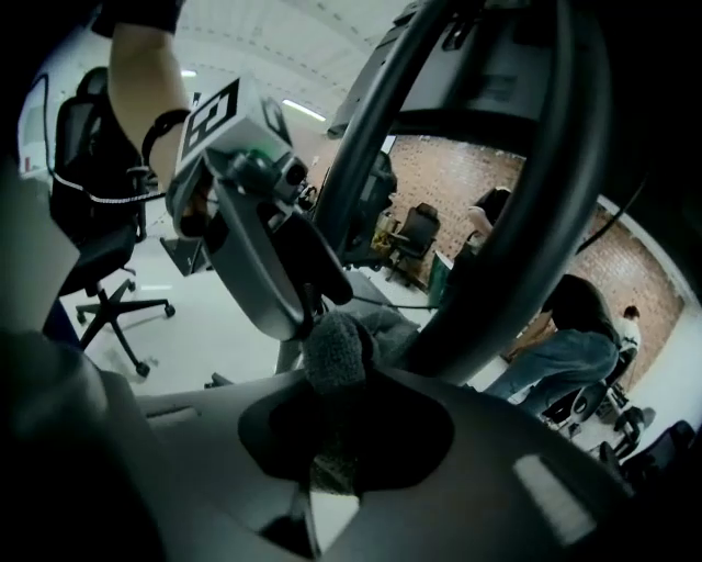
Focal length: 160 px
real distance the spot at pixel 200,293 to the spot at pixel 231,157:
124 cm
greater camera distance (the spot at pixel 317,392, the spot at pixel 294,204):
the spot at pixel 294,204
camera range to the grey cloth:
8 cm
